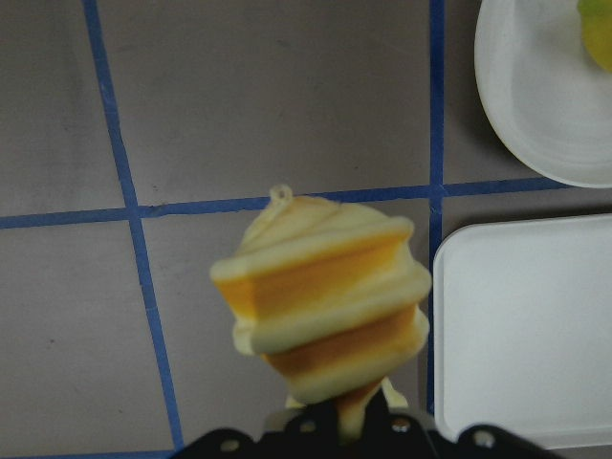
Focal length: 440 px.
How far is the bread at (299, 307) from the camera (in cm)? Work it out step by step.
True size ≈ 5.8 cm
Edges: (215, 285), (425, 341)
Size in pixels = sqrt((425 - 215)^2 + (341 - 285)^2) = 217 px
Distance = focal length * true size / size in pixels = 440 * 5.8 / 217 = 11.8 cm
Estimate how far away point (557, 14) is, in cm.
30.0
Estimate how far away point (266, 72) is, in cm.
31.8
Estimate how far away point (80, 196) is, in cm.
34.8
